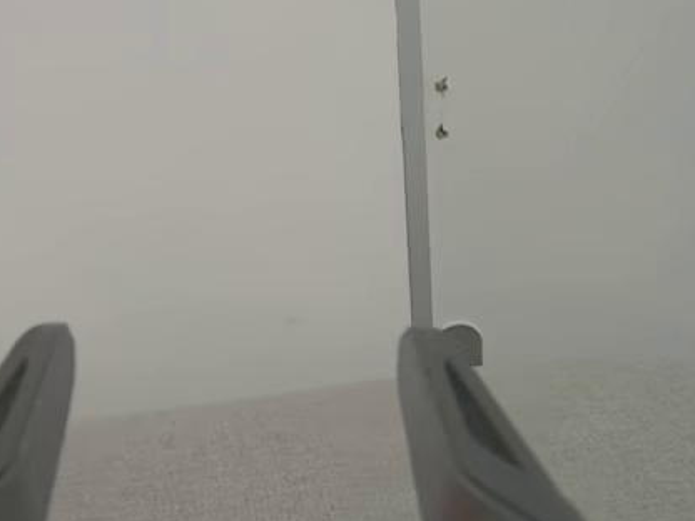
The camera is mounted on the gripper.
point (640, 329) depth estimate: 31.2 in
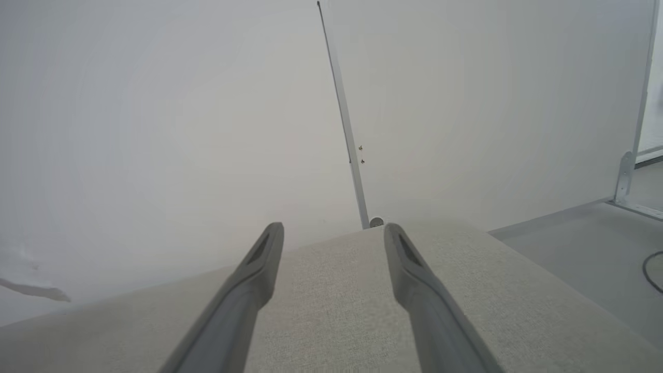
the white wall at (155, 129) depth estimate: 21.9 in
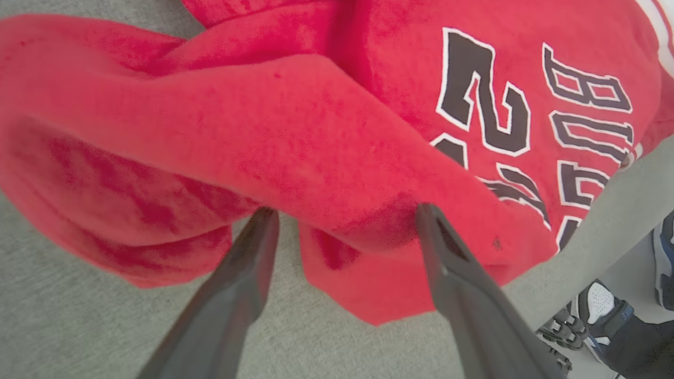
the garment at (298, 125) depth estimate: 3.7 in
